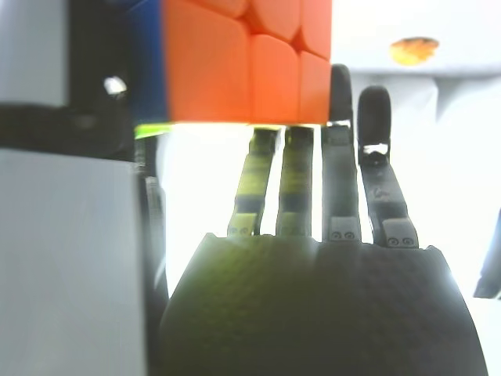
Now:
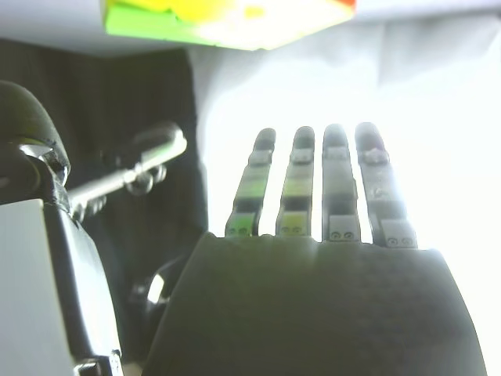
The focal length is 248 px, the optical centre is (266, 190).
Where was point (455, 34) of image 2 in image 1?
[410, 94]
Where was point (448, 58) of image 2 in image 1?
[402, 114]
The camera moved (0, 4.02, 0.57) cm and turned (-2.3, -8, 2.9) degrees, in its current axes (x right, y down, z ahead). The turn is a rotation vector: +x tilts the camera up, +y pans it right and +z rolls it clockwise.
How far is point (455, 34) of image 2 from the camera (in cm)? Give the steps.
Same point in image 1: (410, 94)
Lens distortion: too large to triangulate
Estimated depth ≈ 31.5 cm
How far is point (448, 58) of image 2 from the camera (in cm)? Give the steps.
Same point in image 1: (402, 114)
Lens distortion: too large to triangulate
Estimated depth ≈ 32.6 cm
